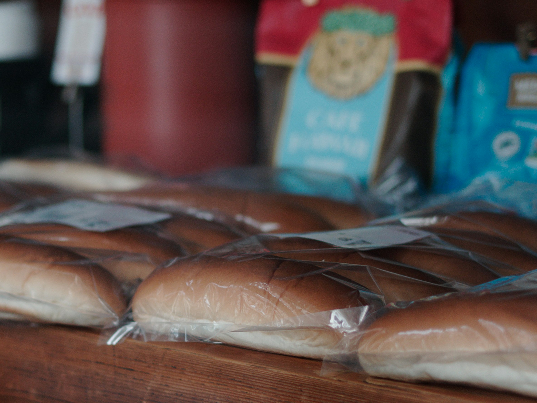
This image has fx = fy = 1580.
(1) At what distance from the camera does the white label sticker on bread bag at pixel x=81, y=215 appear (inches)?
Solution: 38.8 in
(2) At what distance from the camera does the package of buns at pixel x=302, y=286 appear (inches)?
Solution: 33.2 in
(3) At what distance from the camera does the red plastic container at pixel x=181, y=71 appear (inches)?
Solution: 45.9 in
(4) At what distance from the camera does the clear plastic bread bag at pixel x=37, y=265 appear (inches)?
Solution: 35.5 in
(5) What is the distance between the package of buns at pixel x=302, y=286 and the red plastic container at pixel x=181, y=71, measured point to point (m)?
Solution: 0.363 m
